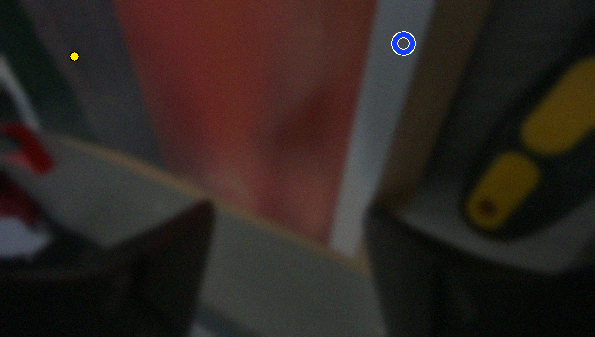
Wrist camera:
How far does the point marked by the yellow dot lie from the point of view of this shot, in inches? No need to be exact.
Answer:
8 inches
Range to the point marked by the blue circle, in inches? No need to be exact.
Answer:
4 inches
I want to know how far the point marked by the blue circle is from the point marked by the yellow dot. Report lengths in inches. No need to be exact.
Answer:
8 inches
